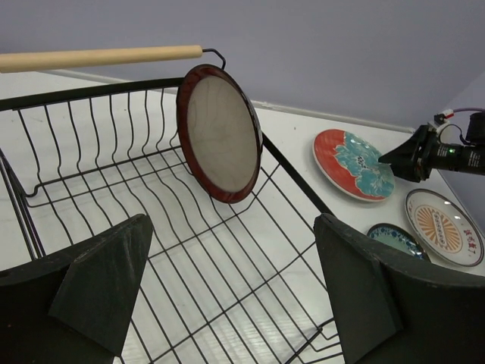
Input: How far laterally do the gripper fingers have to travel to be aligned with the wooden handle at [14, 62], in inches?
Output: left: 8.9 inches
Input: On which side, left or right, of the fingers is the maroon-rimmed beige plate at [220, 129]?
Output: left
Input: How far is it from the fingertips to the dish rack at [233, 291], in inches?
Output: 12.0 inches
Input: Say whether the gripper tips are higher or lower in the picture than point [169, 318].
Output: higher
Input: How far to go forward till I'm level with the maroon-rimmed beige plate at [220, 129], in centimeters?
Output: 25.3 centimeters
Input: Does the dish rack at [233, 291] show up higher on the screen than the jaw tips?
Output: no
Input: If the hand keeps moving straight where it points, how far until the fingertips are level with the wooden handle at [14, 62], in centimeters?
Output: 20.3 centimeters
